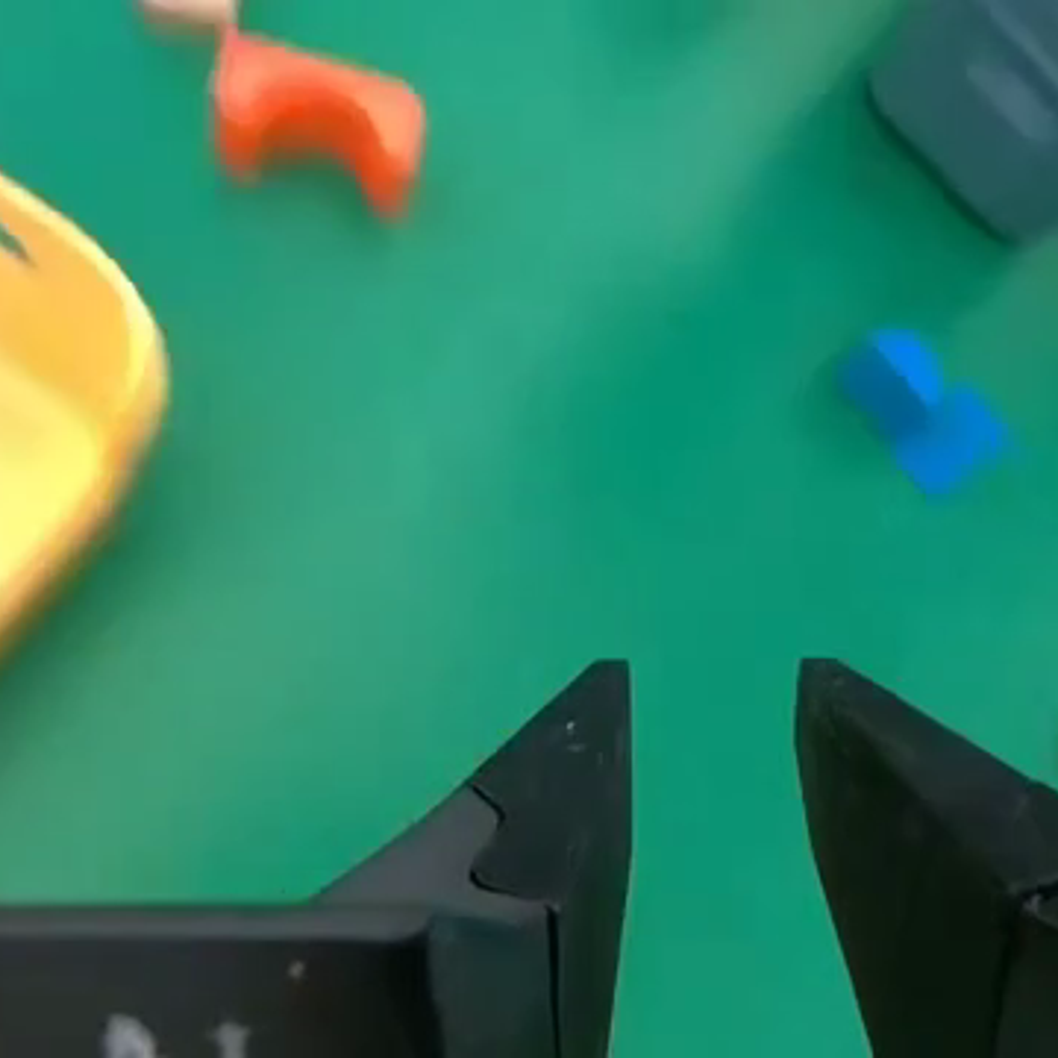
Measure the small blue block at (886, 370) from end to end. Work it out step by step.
Actual size ≈ 3.8 cm
Endpoints: (862, 344), (927, 415)
Size in the image = √((927 - 862)² + (415 - 344)²) = 96 px
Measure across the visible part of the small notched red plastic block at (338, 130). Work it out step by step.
Actual size ≈ 6.2 cm
Endpoints: (216, 98), (418, 152)
Size in the image = √((418 - 216)² + (152 - 98)²) = 209 px
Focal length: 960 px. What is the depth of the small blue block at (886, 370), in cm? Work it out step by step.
Depth = focal length · actual size / size in the image = 960 · 3.8 / 96 = 38.0 cm
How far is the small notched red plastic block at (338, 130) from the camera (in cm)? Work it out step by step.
Depth = focal length · actual size / size in the image = 960 · 6.2 / 209 = 28.5 cm
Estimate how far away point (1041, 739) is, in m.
0.377
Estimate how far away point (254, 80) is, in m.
0.295
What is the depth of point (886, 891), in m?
0.077
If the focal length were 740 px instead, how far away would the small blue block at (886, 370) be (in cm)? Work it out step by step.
Depth = focal length · actual size / size in the image = 740 · 3.8 / 96 = 29.3 cm
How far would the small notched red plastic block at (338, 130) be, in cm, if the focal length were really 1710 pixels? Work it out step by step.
Depth = focal length · actual size / size in the image = 1710 · 6.2 / 209 = 50.7 cm
